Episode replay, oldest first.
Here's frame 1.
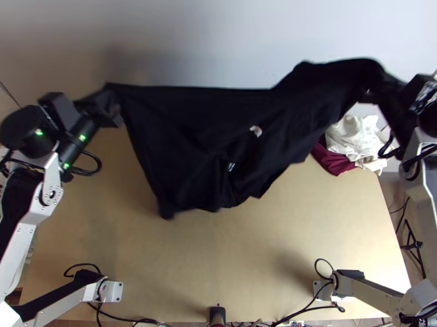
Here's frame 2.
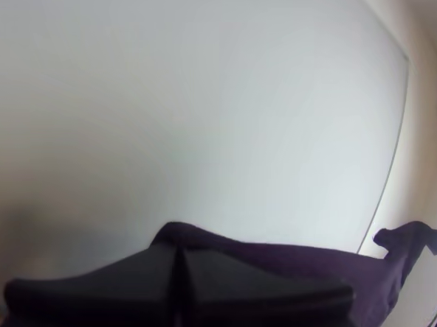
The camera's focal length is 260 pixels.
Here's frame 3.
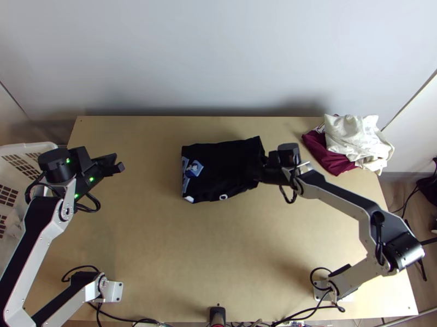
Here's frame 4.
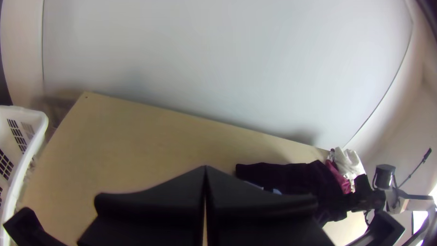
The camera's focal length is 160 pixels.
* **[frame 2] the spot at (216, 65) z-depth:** 52.3cm
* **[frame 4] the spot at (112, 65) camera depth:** 45.4cm
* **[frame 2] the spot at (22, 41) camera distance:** 33.9cm
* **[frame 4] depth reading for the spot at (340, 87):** 62.3cm
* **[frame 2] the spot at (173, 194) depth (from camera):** 55.3cm
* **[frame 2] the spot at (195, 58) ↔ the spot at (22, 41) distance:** 35.9cm
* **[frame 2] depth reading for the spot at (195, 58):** 50.0cm
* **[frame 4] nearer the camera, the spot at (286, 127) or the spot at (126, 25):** the spot at (126, 25)
